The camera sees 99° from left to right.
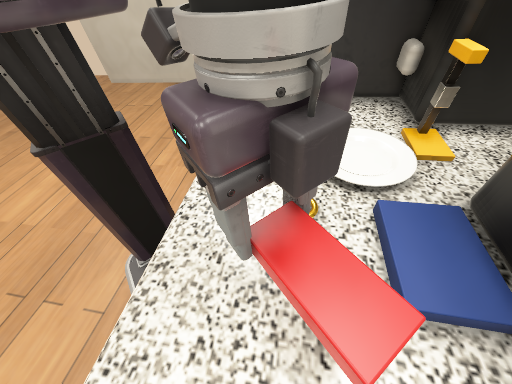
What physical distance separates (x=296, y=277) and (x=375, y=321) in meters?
0.051

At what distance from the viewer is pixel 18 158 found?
2.251 meters

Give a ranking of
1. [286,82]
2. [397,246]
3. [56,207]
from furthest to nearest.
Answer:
[56,207]
[397,246]
[286,82]

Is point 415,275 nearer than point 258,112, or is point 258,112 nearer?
point 258,112

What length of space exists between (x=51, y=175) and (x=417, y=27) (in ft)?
8.903

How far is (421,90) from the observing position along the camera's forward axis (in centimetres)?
43.6

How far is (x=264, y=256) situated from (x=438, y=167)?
1.233ft

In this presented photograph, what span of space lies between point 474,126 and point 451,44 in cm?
18.4

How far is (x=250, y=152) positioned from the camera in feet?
0.328

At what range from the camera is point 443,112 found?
0.428 meters

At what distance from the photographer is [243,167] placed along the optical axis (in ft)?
0.348

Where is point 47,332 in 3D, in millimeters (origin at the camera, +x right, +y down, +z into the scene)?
(-1050, 707, 1101)

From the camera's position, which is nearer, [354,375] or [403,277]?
[354,375]

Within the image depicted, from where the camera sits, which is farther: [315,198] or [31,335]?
[31,335]

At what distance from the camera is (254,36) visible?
69mm

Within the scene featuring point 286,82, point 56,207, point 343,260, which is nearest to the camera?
point 286,82

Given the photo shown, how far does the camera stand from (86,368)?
0.987 m

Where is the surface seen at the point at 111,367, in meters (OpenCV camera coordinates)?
(-0.138, 0.168, 0.209)

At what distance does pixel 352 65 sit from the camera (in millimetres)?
111

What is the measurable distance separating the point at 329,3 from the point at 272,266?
144 mm

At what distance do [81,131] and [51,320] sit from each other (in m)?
1.145

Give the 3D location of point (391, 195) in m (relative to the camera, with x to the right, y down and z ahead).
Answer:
(0.207, 0.005, 0.333)

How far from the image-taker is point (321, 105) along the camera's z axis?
0.100 m
